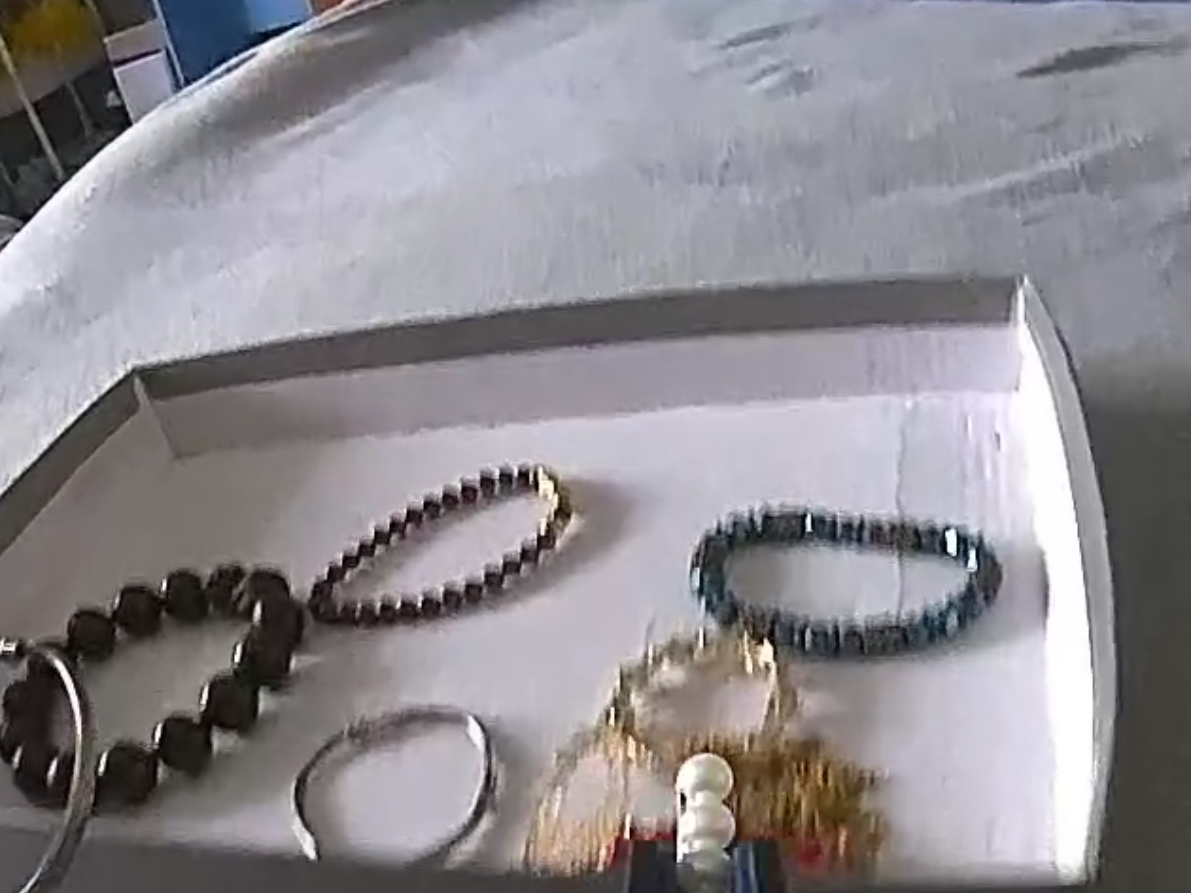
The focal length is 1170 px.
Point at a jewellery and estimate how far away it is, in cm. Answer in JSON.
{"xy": [932, 625], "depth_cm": 24.1}
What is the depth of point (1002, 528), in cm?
26.7
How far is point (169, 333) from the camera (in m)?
0.476
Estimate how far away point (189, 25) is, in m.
1.698
